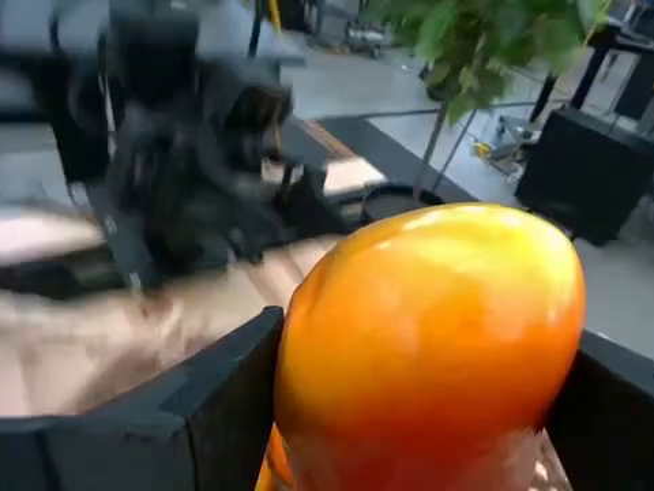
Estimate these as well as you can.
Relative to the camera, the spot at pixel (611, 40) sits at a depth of 8.3 feet.
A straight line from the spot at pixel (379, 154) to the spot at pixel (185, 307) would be 8.0 feet long.
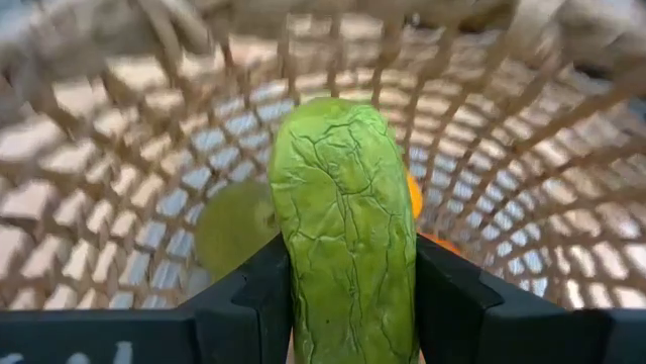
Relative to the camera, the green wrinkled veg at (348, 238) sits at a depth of 0.3 feet.
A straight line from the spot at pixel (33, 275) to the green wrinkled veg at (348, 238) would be 0.4 feet long.
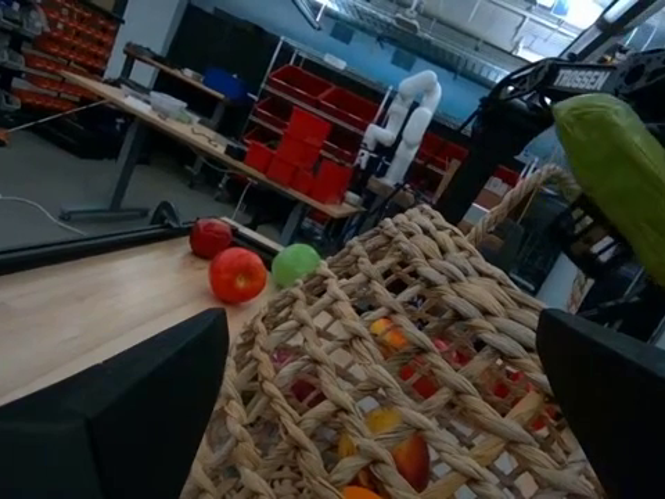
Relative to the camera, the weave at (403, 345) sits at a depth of 0.6 feet.
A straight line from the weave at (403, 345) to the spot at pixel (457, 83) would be 16.7 feet long.
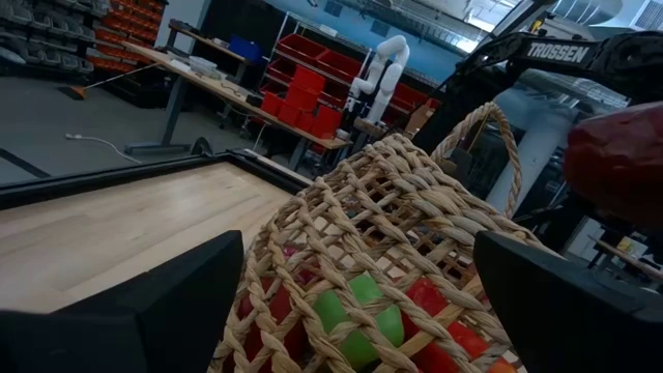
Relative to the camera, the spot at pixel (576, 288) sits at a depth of 0.2 feet.
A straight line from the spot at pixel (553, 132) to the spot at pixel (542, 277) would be 16.6 feet long.
